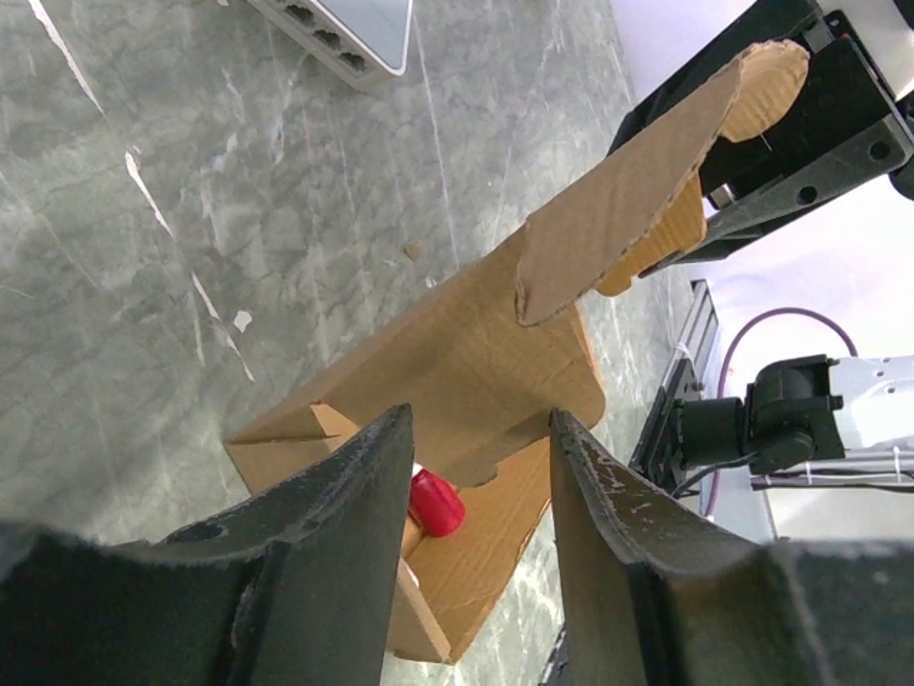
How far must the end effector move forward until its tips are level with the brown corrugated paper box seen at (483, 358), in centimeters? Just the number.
1.0

